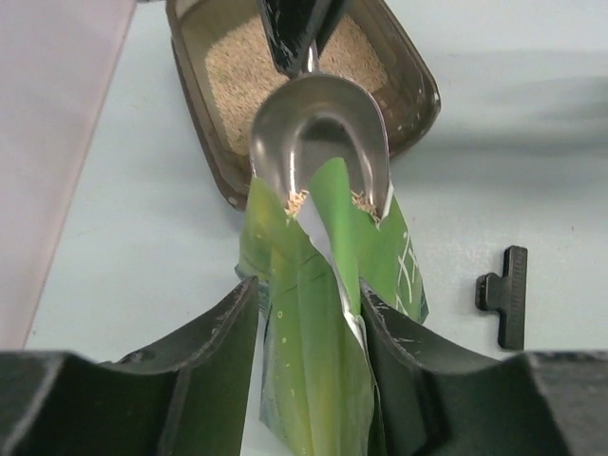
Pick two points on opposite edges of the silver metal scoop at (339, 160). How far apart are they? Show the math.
Physical span ≈ 9.0 cm
Edge pixels: (269, 98), (388, 203)
Span in the image = √((388 - 269)² + (203 - 98)²) = 159 px
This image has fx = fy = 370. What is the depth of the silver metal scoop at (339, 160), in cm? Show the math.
Distance = focal length × physical span / span in the image = 370 × 9.0 / 159 = 20.9 cm
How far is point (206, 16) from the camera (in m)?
0.52
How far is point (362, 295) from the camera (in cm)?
12.1
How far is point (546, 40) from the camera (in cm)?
43.6
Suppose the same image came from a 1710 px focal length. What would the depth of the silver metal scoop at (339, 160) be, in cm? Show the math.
Distance = focal length × physical span / span in the image = 1710 × 9.0 / 159 = 96.8 cm
